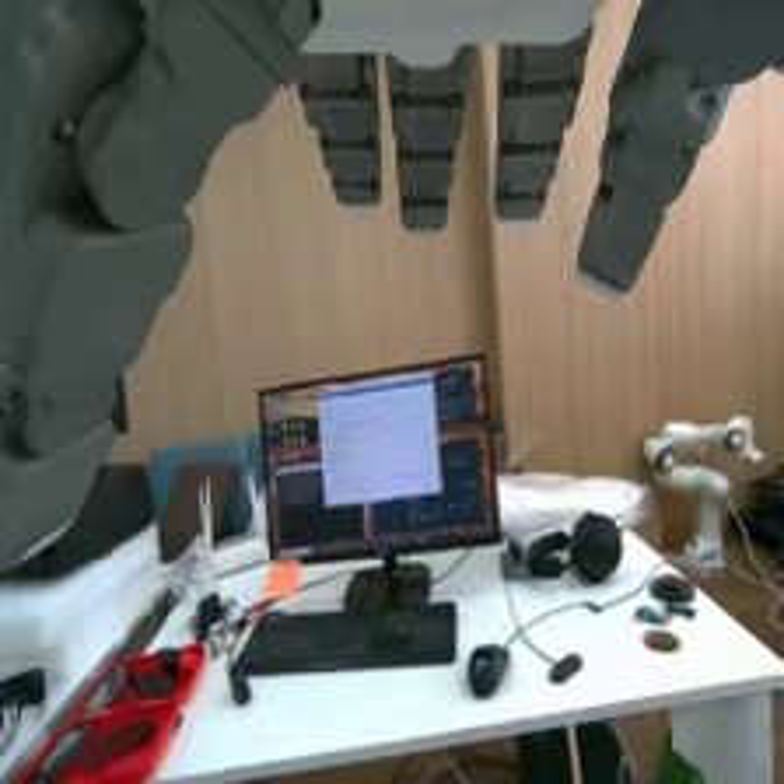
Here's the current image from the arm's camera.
(1) Whats the length of the monitor
Round it. Use a full sentence.
Solution: The estimated length of the monitor is 53 cm.
